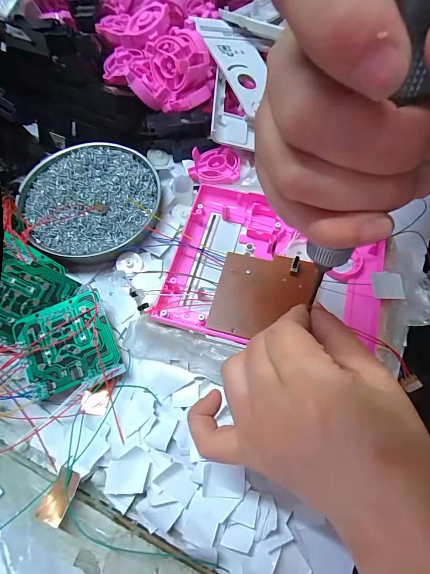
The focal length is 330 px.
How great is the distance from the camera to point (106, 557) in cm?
20.7

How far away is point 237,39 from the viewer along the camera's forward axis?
1.196 ft

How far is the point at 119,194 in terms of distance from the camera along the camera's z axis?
0.33 metres

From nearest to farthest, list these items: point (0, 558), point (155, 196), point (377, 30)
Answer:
point (377, 30)
point (0, 558)
point (155, 196)

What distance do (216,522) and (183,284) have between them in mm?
168

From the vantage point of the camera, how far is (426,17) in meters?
0.08

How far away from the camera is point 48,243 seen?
30.1cm

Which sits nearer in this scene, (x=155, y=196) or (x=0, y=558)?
(x=0, y=558)

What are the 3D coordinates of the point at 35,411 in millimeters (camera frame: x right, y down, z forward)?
(-140, 97, 254)

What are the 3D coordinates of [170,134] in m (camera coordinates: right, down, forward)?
(-0.047, -0.162, 0.346)

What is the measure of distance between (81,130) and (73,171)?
4.9 centimetres

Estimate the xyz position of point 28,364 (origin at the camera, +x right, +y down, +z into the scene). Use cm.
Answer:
(-14.4, 6.0, 25.2)

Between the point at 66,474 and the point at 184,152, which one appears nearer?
the point at 66,474

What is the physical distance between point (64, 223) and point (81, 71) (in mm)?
159

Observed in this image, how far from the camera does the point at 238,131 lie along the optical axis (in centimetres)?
33.3

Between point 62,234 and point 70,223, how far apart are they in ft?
0.05

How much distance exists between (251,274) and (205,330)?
5.9cm

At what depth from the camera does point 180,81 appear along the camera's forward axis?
337 millimetres

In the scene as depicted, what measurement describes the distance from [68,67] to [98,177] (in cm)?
11.1

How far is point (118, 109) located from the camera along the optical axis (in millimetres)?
315

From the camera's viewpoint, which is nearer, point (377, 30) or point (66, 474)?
point (377, 30)

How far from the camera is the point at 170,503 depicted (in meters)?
0.22

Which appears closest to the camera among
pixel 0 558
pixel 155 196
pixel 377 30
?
pixel 377 30
